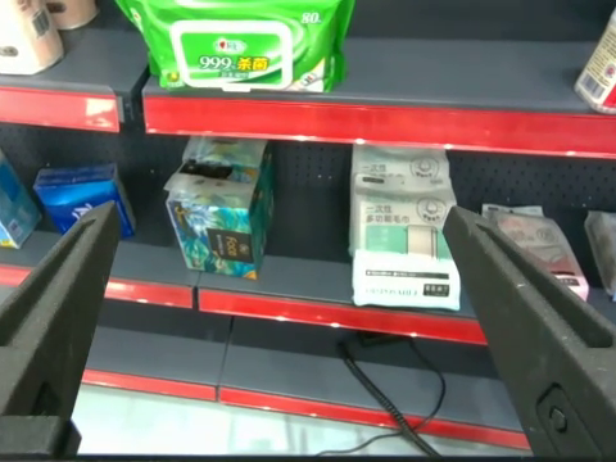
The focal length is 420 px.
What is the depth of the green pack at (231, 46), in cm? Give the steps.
Actual size ≈ 18.8 cm
Opposite edges: (149, 46), (342, 46)
Size in pixels = 342 − 149 = 193 px
Depth = focal length × actual size / size in pixels = 420 × 18.8 / 193 = 40.9 cm
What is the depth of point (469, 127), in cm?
41.1
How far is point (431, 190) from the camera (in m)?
0.721
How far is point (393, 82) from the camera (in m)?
0.436
